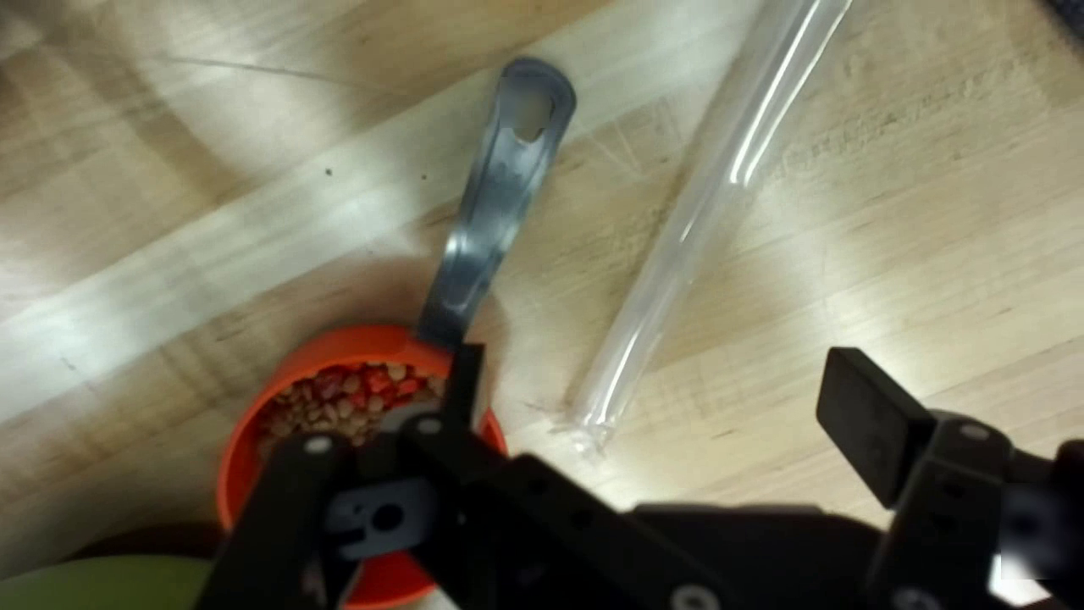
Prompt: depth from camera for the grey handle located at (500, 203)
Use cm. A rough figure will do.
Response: It's 17 centimetres away.

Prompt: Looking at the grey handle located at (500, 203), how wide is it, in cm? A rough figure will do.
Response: That'd be about 2 centimetres.

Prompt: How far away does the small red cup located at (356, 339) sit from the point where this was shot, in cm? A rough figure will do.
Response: The camera is 18 centimetres from the small red cup located at (356, 339).

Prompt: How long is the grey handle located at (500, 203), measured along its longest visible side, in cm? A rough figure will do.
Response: Around 8 centimetres, longest side.

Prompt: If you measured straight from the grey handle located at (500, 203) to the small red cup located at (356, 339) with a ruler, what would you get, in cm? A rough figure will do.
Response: 6 centimetres

